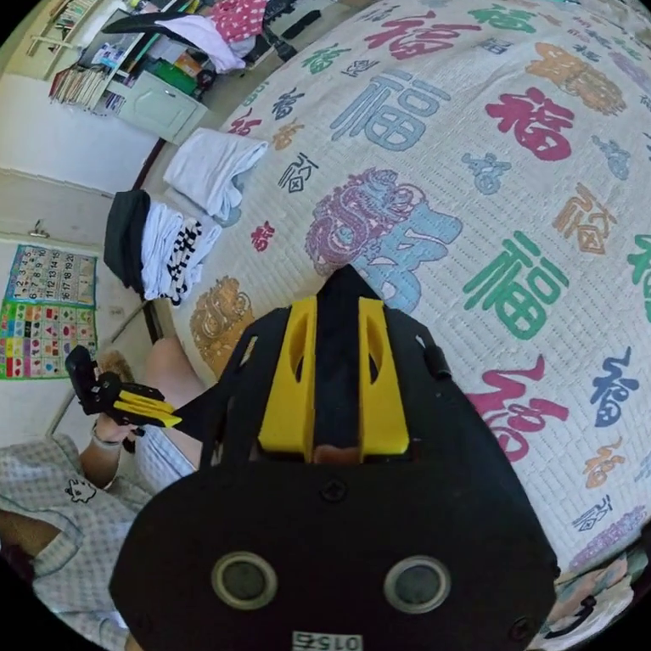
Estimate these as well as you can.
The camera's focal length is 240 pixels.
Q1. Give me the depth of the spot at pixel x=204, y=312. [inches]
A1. ~15.5 inches

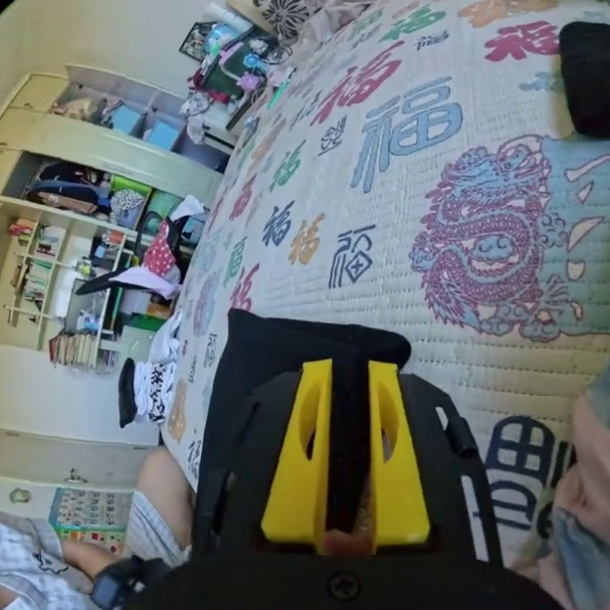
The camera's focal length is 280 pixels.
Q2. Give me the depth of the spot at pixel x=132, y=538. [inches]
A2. ~16.9 inches

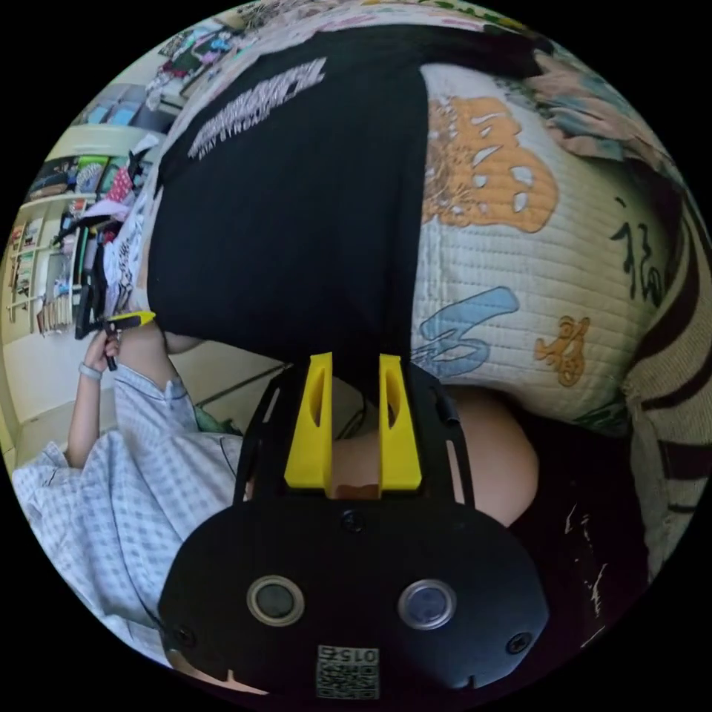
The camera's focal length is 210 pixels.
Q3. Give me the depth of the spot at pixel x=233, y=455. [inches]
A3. ~8.6 inches

